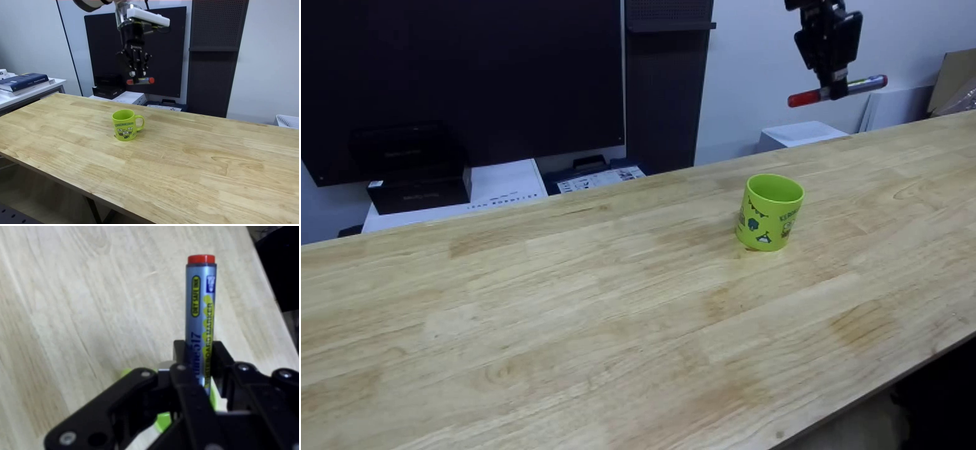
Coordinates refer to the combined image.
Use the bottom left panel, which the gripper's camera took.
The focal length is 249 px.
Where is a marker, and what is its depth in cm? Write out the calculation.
Location: (200, 304)
Opposite edges: (185, 324), (213, 325)
Span in pixels = sqrt((213 - 185)^2 + (325 - 324)^2) = 28 px
Real span: about 1.7 cm
Depth = focal length * real span / span in pixels = 249 * 1.7 / 28 = 15.1 cm
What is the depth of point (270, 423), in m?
0.081
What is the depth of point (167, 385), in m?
0.121
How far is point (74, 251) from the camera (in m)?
0.369
